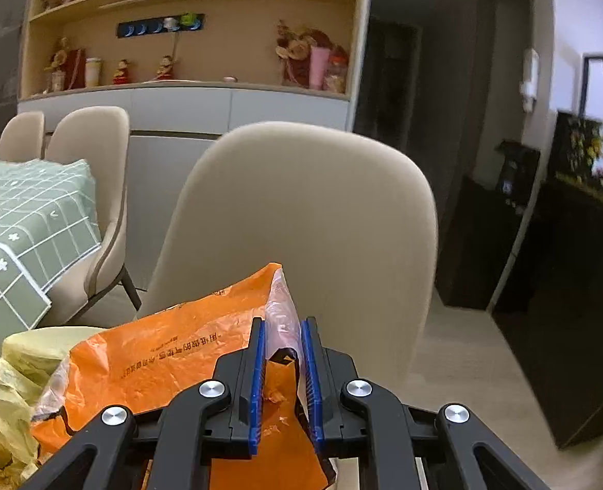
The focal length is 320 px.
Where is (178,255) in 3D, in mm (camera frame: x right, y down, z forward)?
(-193, 16, 475)

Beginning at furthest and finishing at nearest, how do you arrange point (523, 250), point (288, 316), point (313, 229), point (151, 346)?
point (523, 250) > point (313, 229) > point (151, 346) > point (288, 316)

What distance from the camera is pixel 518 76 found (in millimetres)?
1757

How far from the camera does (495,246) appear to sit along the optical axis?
1.54 meters

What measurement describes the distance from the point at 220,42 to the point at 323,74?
50.1cm

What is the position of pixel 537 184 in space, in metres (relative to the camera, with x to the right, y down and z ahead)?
(1.244, -0.318, 1.318)

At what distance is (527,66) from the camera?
1.25m

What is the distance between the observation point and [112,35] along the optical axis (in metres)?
1.15

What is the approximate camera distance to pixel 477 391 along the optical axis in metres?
1.13

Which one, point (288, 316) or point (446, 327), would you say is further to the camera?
point (446, 327)

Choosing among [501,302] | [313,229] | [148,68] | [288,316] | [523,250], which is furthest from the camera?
[501,302]

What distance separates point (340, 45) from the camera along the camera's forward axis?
1155 millimetres

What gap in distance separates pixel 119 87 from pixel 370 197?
1206mm

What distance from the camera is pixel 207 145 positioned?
108.9 cm

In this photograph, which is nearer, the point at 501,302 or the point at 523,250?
the point at 523,250

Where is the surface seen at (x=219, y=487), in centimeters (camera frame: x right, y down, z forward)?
(-2.5, 7.7, 7.7)

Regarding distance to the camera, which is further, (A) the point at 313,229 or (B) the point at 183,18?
(B) the point at 183,18

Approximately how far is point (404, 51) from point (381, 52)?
0.21m

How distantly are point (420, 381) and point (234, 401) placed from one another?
1.33 metres

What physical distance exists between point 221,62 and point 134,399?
141.6 cm

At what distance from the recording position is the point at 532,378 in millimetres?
1147

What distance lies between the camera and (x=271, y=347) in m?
0.10

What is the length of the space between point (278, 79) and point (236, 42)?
26.1 cm
